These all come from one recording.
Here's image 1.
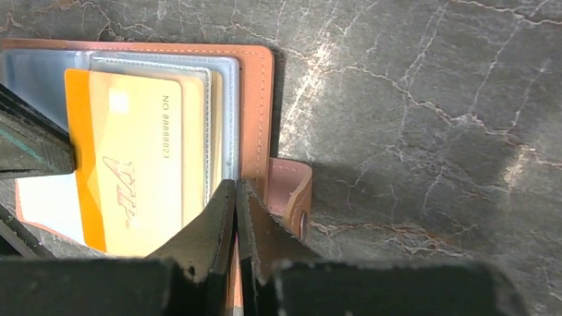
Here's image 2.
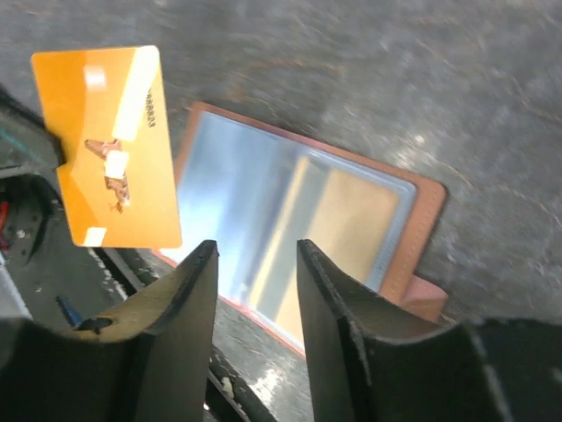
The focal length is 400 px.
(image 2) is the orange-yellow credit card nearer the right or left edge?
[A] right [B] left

B

